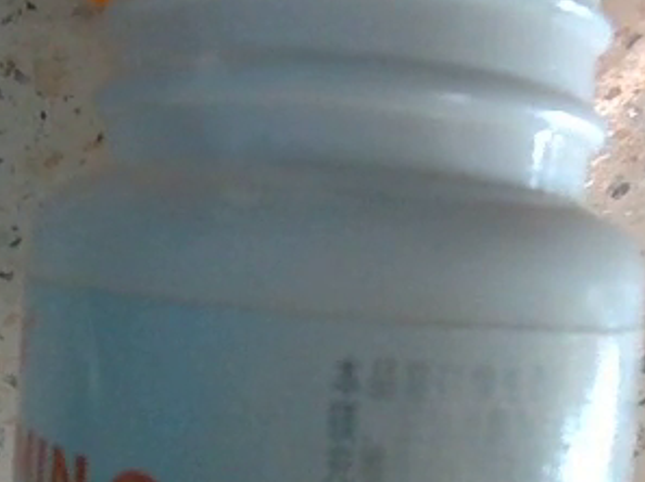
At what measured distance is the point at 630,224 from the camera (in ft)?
0.40

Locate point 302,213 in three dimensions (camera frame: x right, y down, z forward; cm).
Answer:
(-0.1, -0.2, 4.8)

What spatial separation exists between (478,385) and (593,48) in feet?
0.08

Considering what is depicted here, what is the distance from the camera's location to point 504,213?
0.169 feet

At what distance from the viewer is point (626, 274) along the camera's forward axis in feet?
0.18

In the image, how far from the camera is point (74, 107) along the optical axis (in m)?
0.11

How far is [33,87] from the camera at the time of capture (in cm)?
10.5

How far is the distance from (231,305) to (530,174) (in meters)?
0.02

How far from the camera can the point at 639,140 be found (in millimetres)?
115

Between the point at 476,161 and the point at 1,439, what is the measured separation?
10.3 cm

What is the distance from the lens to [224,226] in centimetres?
4.8

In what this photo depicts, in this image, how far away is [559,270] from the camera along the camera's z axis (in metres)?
0.05

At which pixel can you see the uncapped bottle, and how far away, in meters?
(331,389), 0.047 meters

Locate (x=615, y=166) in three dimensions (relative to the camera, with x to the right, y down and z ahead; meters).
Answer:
(0.039, -0.010, 0.116)
